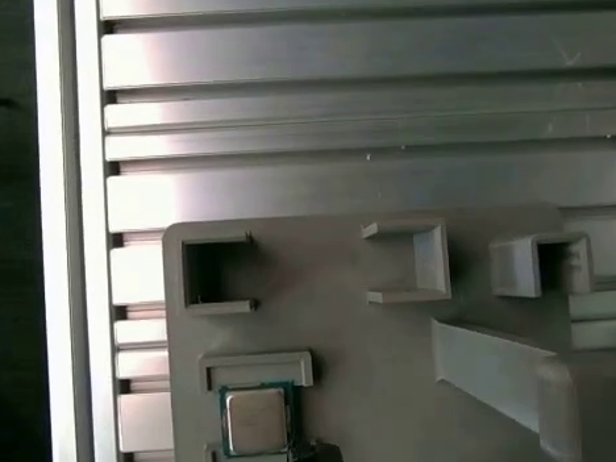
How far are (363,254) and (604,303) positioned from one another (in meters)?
0.140

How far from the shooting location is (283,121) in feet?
0.964

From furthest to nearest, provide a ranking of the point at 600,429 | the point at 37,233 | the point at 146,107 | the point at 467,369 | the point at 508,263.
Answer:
the point at 37,233, the point at 146,107, the point at 508,263, the point at 467,369, the point at 600,429

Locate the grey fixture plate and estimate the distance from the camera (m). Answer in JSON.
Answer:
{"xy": [392, 370], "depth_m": 0.278}

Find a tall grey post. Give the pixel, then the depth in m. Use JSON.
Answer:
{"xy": [550, 395], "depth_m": 0.147}

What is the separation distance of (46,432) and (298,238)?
106.7 cm

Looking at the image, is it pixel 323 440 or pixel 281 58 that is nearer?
pixel 323 440

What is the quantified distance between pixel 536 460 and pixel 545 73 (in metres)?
0.215

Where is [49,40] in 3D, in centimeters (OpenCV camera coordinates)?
(-14.4, -10.6, 28.8)

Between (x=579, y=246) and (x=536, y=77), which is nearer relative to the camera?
(x=579, y=246)

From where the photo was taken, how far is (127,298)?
11.01 inches

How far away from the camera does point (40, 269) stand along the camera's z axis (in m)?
1.108

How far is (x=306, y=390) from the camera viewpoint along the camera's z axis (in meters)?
0.274

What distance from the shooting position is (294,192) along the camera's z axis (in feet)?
0.947

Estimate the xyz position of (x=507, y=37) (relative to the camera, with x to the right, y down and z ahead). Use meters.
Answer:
(0.113, -0.110, 0.304)

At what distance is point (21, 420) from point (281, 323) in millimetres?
1070

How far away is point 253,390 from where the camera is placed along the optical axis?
26.0 centimetres

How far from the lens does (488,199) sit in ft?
0.966

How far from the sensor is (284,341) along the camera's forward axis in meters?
0.275
